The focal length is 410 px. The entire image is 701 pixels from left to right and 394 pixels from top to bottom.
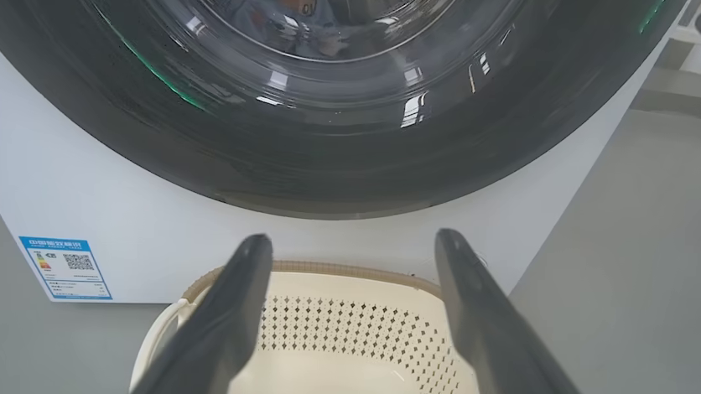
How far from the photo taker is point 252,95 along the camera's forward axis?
0.32 metres

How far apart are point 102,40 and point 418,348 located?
41.8 centimetres

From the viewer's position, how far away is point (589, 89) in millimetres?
288

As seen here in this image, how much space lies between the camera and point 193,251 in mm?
441

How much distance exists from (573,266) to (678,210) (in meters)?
0.38

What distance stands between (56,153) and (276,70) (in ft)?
0.66

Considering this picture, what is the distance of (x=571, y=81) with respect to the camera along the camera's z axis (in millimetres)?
287

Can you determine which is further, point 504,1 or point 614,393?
point 614,393

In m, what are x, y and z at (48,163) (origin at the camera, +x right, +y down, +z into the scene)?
(-0.261, -0.029, 0.351)

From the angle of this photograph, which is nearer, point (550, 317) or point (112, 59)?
point (112, 59)

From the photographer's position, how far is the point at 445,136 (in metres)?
0.32

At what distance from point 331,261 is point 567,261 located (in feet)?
1.42

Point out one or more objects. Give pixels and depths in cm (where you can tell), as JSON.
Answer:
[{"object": "small blue label sticker", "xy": [65, 266], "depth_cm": 44.2}, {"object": "washing machine door", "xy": [349, 172], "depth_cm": 33.4}, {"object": "clothes", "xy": [286, 16]}]

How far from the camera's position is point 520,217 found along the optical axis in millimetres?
451

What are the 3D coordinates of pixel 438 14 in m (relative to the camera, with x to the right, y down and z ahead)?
(0.070, -0.147, 0.315)

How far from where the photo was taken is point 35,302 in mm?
494

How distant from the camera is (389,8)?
1.051 ft
